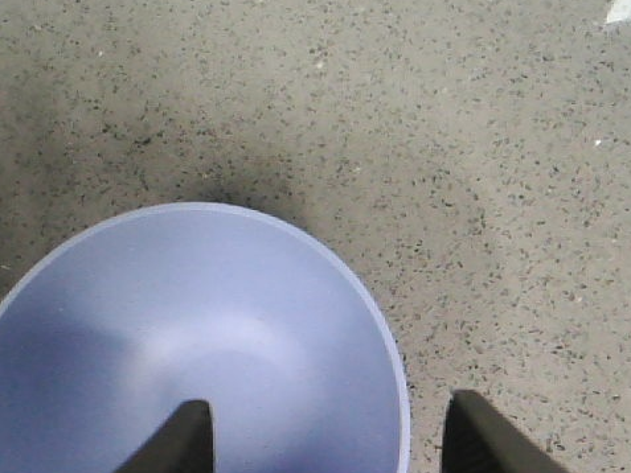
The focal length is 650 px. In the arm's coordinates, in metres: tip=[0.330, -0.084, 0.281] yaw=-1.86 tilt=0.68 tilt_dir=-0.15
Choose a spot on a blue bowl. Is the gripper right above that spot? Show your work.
Blue bowl: at (167, 305)
Where the gripper would land: (375, 457)
Error right in the image ≈ -0.087 m
Error up in the image ≈ 0.065 m
Image right, in the arm's axes = (cos(yaw), sin(yaw)) = (cos(-1.86), sin(-1.86)) = (-0.285, -0.958)
Image up, in the arm's axes = (-sin(yaw), cos(yaw)) = (0.958, -0.285)
Move = error right × image right + error up × image up = -0.087 × (-0.285, -0.958) + 0.065 × (0.958, -0.285) = (0.087, 0.065) m
Target = tip + move = (0.330, -0.084) + (0.087, 0.065) = (0.417, -0.019) m
Length of the move = √(0.087² + 0.065²) = 0.109 m
Lined up (within 0.02 m)? 0.109 ≥ 0.02, so no
